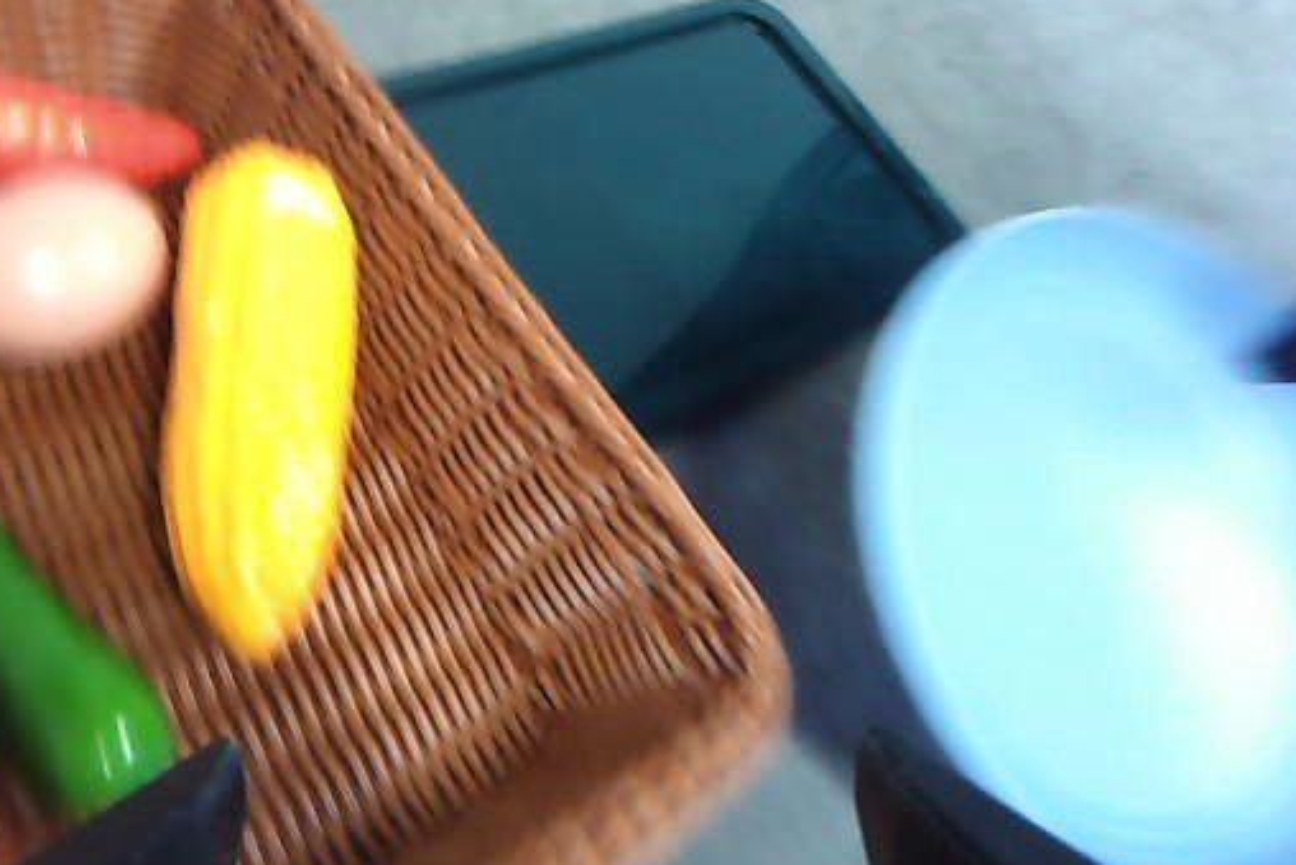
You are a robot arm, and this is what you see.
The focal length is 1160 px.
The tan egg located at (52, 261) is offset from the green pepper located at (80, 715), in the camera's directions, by 1.0 in left, 4.1 in up and 1.8 in forward.
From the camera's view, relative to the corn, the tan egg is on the left.
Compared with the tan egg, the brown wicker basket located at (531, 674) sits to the right in the photo.
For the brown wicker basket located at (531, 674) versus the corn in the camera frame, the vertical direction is down.
